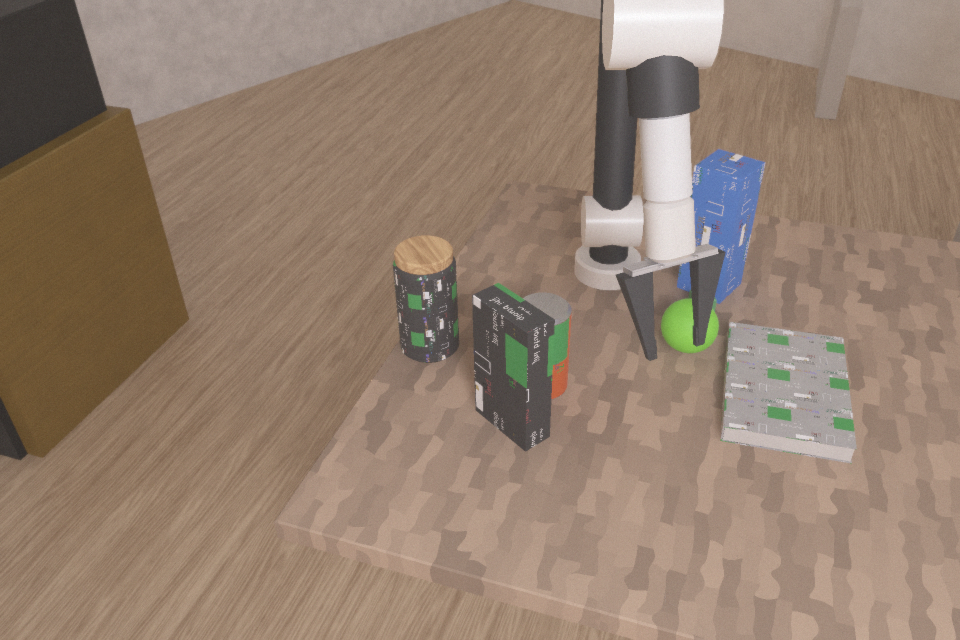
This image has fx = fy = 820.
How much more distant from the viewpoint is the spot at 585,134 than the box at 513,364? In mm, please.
About 2720 mm
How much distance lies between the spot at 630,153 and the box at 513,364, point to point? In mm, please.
About 400 mm
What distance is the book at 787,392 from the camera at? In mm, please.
About 983 mm
